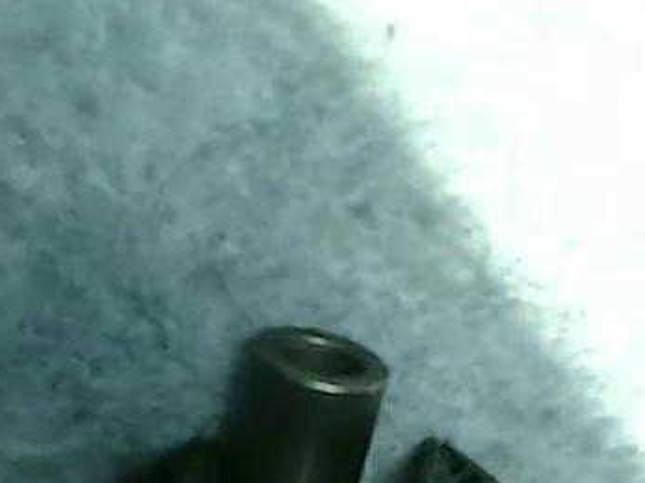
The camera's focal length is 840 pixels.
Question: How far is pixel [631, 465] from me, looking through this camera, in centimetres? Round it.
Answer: 12 centimetres.

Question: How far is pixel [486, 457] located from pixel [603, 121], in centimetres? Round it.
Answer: 5 centimetres.

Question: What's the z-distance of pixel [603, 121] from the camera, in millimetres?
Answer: 107 millimetres.

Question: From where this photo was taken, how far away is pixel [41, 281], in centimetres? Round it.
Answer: 11 centimetres.

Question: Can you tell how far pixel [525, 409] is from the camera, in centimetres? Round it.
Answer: 12 centimetres.

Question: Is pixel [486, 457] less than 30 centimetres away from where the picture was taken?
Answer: Yes.

